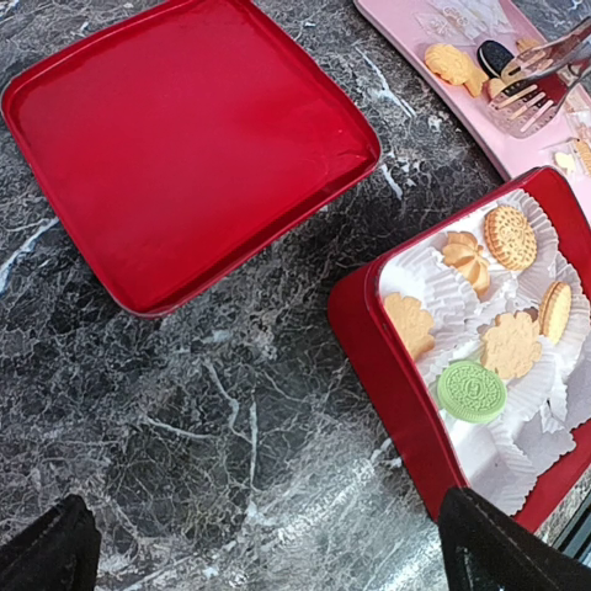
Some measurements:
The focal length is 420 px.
Mirror this picture across its horizontal midline: is the black cookie near column 494, row 56 now left or right of centre? Format: JSON -> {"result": "right"}
If a sheet slid horizontally across the camera's lens and covered the red lid near column 185, row 134 before the black cookie near column 494, row 56, which side did it come in from, right or left? Format: JSON -> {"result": "left"}
Someone meant to say 'the right one' of the green cookie near column 472, row 393 and the red lid near column 185, row 134, as the camera sees them, but said 'the left one' by mistake. Which did they intend, the green cookie near column 472, row 393 or the red lid near column 185, row 134? Format: JSON -> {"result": "the green cookie"}
